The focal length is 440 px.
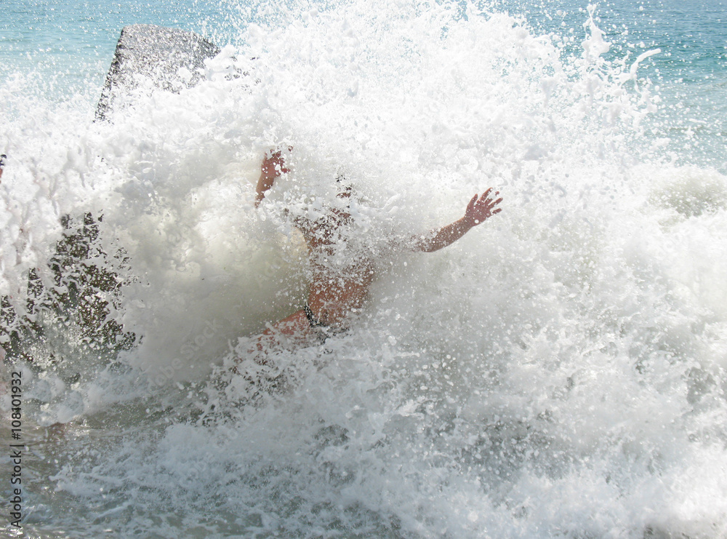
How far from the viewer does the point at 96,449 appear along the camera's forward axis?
1882mm

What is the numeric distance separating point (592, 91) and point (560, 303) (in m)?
1.08

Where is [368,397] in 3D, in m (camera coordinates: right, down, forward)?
(0.03, 0.61, 2.13)

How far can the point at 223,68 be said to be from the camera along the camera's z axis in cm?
224

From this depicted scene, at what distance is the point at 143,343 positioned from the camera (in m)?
2.30

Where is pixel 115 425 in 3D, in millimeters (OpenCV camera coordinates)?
(-1134, 713, 2031)

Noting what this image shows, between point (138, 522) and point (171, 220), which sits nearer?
point (138, 522)

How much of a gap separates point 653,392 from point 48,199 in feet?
9.93

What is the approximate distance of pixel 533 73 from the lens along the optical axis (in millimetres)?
2576

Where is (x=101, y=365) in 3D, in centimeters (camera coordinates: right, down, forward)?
(-135, 49, 228)

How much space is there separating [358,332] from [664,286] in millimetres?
1763

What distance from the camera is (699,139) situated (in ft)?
14.9

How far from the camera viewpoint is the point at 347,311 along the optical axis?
2326 mm

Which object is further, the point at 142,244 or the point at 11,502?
the point at 142,244

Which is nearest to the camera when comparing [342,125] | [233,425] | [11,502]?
[11,502]

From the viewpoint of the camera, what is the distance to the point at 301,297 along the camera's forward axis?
97.2 inches

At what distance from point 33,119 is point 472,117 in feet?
7.17

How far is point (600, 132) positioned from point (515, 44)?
0.65 metres

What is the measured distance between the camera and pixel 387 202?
2.30 meters

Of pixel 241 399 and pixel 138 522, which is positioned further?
pixel 241 399

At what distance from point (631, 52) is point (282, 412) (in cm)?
724

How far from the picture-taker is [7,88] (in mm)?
5512

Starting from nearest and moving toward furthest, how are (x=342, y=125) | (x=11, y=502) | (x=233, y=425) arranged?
(x=11, y=502), (x=233, y=425), (x=342, y=125)
